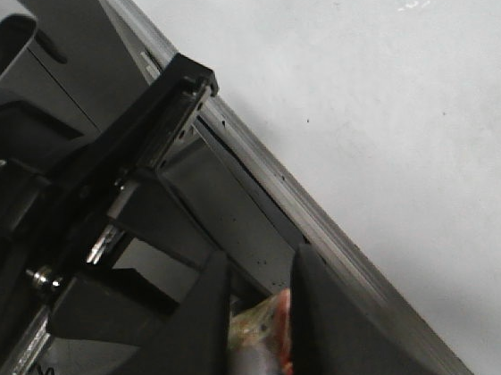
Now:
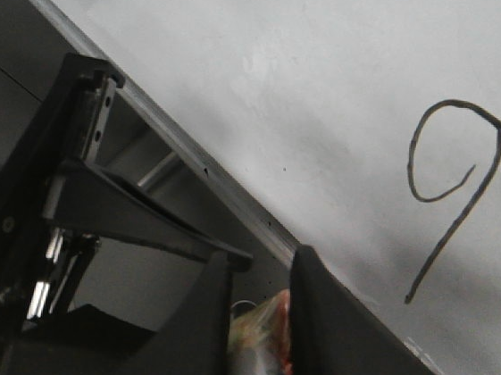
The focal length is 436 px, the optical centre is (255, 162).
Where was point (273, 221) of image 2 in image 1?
[288, 176]
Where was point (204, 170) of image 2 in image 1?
[222, 121]
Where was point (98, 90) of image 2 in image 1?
moved
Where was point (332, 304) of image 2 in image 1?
on the gripper
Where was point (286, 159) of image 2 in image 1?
[312, 109]
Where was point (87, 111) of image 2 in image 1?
moved
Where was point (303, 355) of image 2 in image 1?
on the gripper
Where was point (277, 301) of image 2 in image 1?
on the gripper
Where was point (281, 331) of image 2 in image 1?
on the gripper
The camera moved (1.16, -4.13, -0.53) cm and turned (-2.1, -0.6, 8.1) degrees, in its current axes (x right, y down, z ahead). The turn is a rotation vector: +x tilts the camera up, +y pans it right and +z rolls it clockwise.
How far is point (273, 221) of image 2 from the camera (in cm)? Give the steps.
Match in image 1: (288, 176)
Lens distortion: small
Without the rotation = (288, 176) rotated by (2.1, 0.6, -8.1) degrees = (293, 155)
Disparity in y = 155 − 221 = -66 px
Pixels from centre = 155 − 162 = -7 px
Depth = (focal length × move down − pixels from centre × move ahead) ÷ disparity = (436 × (-4.13) − (-7) × (-0.53)) ÷ (-66) = (-1800.68 − 3.71) ÷ (-66) = -1804.39 ÷ (-66) = 27.3 cm
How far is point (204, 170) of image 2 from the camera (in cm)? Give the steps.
Match in image 1: (222, 121)
Lens distortion: small
Without the rotation = (222, 121) rotated by (2.1, 0.6, -8.1) degrees = (220, 110)
Disparity in y = 110 − 170 = -60 px
Pixels from centre = 110 − 162 = -52 px
Depth = (focal length × move down − pixels from centre × move ahead) ÷ disparity = (436 × (-4.13) − (-52) × (-0.53)) ÷ (-60) = (-1800.68 − 27.56) ÷ (-60) = -1828.24 ÷ (-60) = 30.5 cm
